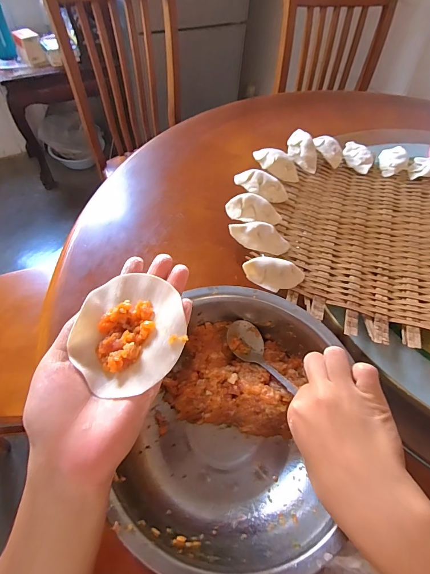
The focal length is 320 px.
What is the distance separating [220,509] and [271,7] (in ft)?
6.328

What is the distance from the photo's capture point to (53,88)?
1.725 meters

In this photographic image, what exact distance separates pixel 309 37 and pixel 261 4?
23.27 inches

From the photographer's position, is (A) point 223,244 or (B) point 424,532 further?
(A) point 223,244

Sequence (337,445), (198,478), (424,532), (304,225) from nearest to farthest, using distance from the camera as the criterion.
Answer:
(424,532), (337,445), (198,478), (304,225)

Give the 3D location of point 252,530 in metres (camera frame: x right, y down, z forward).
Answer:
(0.032, 0.209, 0.272)

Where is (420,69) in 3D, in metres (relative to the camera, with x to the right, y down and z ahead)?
(0.779, -0.825, 1.206)

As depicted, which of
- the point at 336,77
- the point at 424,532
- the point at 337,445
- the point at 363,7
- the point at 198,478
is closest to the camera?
the point at 424,532

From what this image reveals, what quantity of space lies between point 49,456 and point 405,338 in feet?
1.119

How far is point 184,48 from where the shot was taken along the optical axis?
153.8 centimetres

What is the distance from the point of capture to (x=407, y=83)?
1250mm

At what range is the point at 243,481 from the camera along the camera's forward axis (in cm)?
30.7

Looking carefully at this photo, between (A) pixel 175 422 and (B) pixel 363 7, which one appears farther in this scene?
(B) pixel 363 7

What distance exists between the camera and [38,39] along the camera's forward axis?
1340mm

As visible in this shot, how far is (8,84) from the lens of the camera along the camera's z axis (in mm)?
1368

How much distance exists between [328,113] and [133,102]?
0.741 m

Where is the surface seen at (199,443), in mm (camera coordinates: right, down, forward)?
(-16, 160, 325)

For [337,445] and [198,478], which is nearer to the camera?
[337,445]

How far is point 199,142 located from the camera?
2.158 ft

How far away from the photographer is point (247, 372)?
332 millimetres

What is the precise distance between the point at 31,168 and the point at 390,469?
2066 mm

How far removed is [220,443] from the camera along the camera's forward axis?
32.5 cm

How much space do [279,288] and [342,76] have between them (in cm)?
126.3
